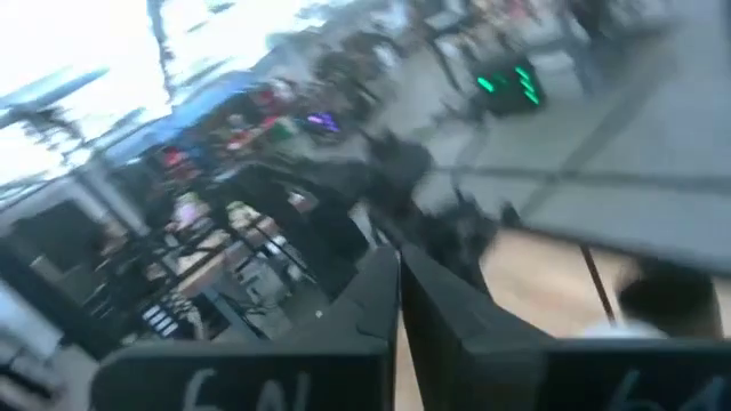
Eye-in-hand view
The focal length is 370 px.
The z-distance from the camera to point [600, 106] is 2.88 m.
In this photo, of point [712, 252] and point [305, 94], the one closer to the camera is point [712, 252].
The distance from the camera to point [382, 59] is 3.84 m.
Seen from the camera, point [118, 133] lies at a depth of 3.02 m.
